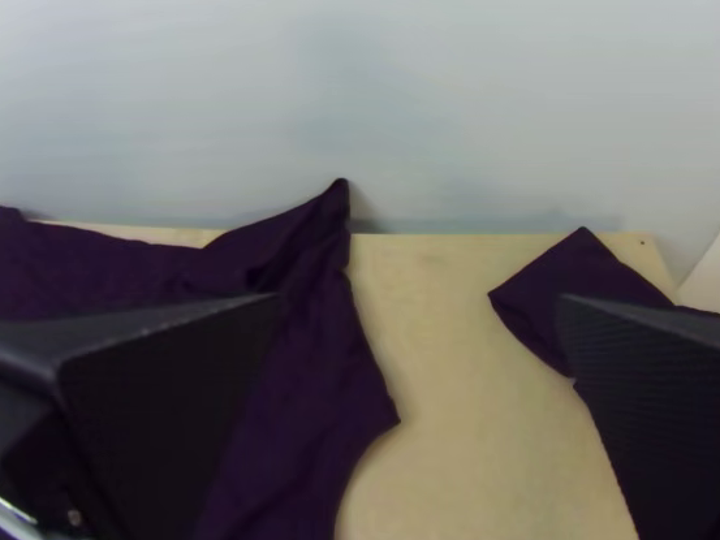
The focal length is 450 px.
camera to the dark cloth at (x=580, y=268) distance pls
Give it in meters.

0.446

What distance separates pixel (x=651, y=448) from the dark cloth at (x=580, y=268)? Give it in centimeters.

42.7

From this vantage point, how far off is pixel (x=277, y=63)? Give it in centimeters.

41.5

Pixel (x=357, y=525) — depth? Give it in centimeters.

34.3

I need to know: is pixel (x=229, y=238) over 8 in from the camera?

yes

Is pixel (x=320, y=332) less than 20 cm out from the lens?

no

